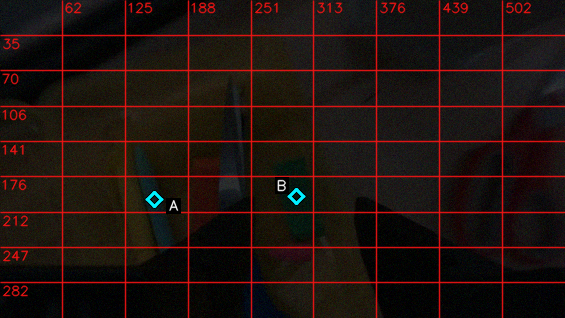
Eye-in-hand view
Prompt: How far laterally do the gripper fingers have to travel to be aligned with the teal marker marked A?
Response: left 3.3in

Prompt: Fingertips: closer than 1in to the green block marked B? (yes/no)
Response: no

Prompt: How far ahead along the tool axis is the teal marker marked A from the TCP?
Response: 1.8in

